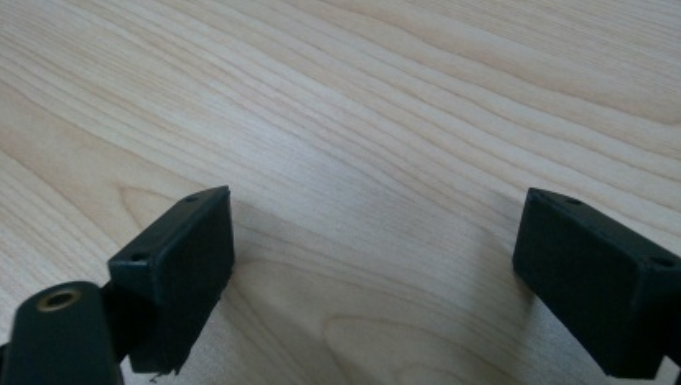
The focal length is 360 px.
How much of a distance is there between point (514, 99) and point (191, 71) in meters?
0.12

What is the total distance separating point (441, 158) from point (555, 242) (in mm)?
48

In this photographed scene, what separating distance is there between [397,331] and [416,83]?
0.09 meters

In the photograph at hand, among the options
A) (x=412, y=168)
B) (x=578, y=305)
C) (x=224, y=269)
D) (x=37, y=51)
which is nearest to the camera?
(x=578, y=305)

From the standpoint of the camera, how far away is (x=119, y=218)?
0.11 metres

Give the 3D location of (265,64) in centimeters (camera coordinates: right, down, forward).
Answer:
(-2.9, -4.9, 13.8)

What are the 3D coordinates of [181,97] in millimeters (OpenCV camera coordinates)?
(-58, -35, 130)

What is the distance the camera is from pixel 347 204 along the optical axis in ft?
0.36

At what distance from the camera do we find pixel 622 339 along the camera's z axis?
6.2cm

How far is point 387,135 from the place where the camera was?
0.399 ft

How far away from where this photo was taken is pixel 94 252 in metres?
0.10

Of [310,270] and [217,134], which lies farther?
[217,134]

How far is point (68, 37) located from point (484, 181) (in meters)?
0.17

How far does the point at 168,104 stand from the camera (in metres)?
0.13

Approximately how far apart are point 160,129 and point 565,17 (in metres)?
0.17

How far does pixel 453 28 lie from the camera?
147 millimetres

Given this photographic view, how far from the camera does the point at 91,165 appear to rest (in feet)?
0.38

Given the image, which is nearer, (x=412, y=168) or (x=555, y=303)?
(x=555, y=303)

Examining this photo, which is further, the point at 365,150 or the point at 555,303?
the point at 365,150

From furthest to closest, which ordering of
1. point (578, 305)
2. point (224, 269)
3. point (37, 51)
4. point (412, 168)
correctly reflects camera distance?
point (37, 51) → point (412, 168) → point (224, 269) → point (578, 305)

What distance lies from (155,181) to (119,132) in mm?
26

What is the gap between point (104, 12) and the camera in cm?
15.3

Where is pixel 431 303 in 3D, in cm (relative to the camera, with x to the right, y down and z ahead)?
(2.4, 3.0, 9.6)
